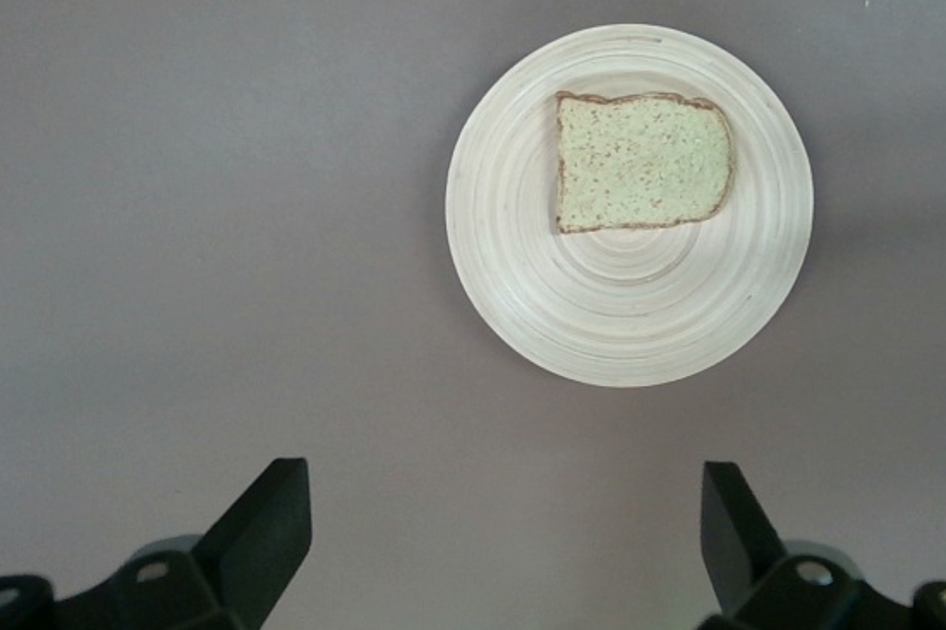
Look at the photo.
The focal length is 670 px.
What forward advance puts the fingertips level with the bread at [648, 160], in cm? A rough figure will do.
39 centimeters or so.
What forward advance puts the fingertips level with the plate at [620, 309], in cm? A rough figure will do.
43 centimeters or so.
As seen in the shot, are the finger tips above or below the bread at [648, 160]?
In the shot, the finger tips are below the bread at [648, 160].
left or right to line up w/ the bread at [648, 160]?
I'd say right.
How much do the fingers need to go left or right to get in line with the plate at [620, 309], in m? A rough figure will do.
0.07 meters right to line up with the plate at [620, 309].
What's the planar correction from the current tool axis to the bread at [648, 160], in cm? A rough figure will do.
The alignment correction needed for the bread at [648, 160] in gripper coordinates is 9 centimeters right and 10 centimeters up.
